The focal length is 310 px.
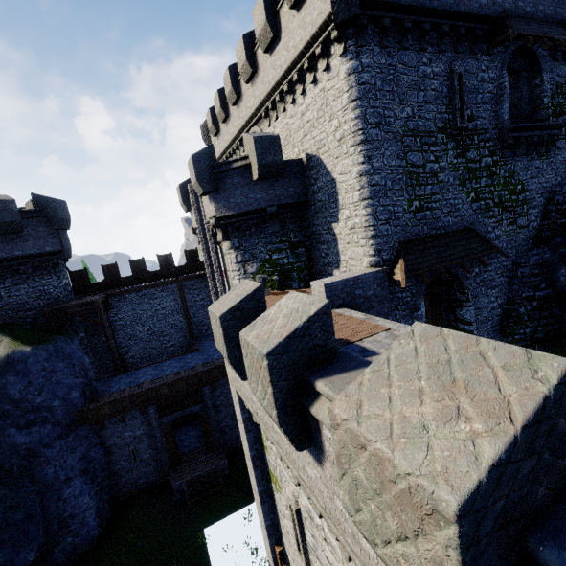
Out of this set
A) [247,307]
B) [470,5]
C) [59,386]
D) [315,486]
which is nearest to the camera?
[315,486]

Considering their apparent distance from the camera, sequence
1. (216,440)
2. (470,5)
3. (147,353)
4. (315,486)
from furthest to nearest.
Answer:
(147,353)
(216,440)
(470,5)
(315,486)

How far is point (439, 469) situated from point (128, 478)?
788 inches

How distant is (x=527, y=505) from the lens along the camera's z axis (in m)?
2.01

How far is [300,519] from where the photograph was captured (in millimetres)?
8324

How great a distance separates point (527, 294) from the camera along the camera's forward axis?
1604cm

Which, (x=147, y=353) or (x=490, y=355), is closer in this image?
(x=490, y=355)

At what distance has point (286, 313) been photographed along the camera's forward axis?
17.1 ft

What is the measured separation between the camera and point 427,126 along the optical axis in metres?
13.0

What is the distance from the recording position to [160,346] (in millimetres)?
23364

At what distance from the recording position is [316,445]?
15.8 ft

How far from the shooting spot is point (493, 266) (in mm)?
15575

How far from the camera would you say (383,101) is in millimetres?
11948

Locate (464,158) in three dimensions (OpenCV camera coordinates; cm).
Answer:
(811, -554, 1405)

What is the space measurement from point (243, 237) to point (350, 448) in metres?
14.6

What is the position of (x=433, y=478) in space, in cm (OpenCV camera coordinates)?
(95, 123, 193)

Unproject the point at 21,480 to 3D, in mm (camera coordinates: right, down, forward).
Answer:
(-11954, 9022, 13483)

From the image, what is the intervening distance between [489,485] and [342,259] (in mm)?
12884

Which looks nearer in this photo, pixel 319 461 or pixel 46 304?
pixel 319 461

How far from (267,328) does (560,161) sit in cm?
2071

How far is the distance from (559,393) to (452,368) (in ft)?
2.16

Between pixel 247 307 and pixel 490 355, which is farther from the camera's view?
pixel 247 307

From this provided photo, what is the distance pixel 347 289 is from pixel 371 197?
3.78 meters
